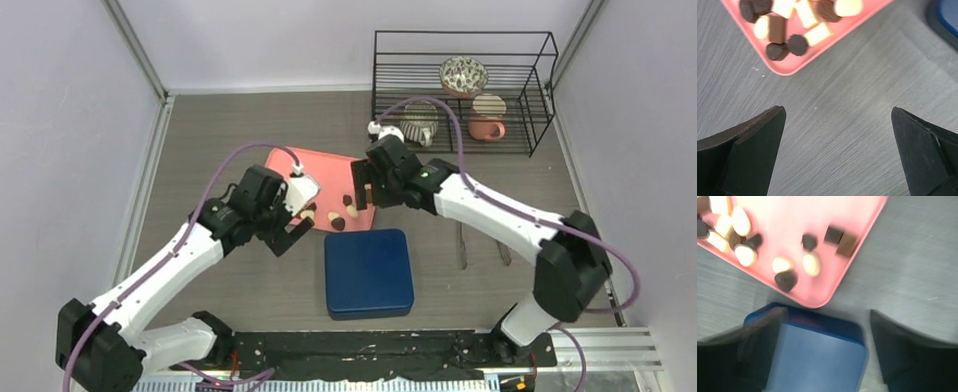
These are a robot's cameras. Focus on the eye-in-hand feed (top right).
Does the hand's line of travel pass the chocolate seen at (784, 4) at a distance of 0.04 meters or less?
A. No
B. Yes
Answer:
A.
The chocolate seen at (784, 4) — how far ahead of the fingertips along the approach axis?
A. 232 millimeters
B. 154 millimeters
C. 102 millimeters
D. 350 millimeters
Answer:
B.
